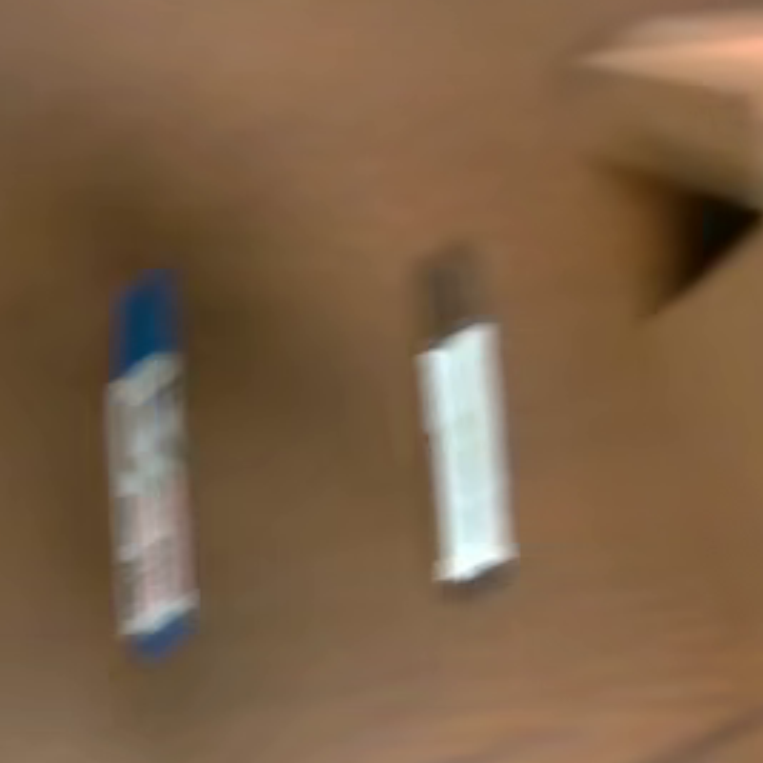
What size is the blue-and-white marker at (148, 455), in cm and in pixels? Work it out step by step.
Physical size: about 14.3 cm
Edges: (139, 282), (159, 656)
Size in pixels = sqrt((159 - 139)^2 + (656 - 282)^2) = 375 px
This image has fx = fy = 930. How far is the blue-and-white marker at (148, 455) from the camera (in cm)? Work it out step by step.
Depth = focal length * physical size / size in pixels = 930 * 14.3 / 375 = 35.5 cm
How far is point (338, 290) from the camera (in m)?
0.38
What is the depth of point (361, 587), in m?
0.34
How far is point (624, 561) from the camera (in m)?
0.36
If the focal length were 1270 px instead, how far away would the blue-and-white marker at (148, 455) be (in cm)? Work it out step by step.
Depth = focal length * physical size / size in pixels = 1270 * 14.3 / 375 = 48.4 cm
